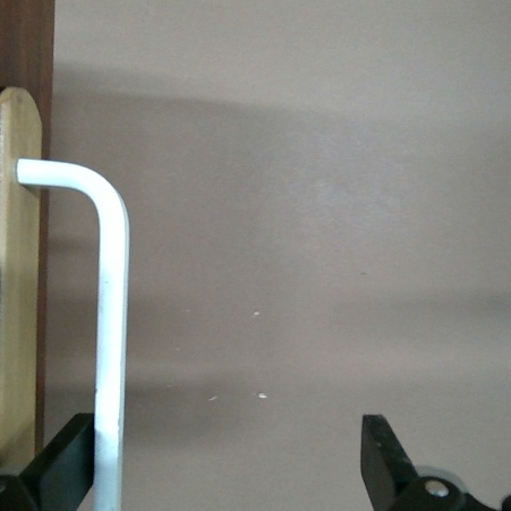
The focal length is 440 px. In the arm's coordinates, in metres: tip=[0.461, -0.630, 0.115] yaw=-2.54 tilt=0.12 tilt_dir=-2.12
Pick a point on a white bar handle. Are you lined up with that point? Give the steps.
White bar handle: at (109, 335)
Going straight down, the gripper lands at: (223, 359)
Gap right in the image ≈ -0.037 m
Gap up in the image ≈ 0.045 m
Image right, in the arm's axes = (cos(yaw), sin(yaw)) = (cos(-2.54), sin(-2.54)) = (-0.824, -0.566)
Image up, in the arm's axes = (-sin(yaw), cos(yaw)) = (0.566, -0.824)
Move = gap right · image right + gap up · image up = -0.037 · (-0.824, -0.566) + 0.045 · (0.566, -0.824) = (0.056, -0.016) m
Target = tip + move = (0.461, -0.630) + (0.056, -0.016) = (0.517, -0.646) m
Length of the move = √(0.056² + (-0.016)²) = 0.058 m
Lined up (within 0.02 m)? 0.058 ≥ 0.02, so no
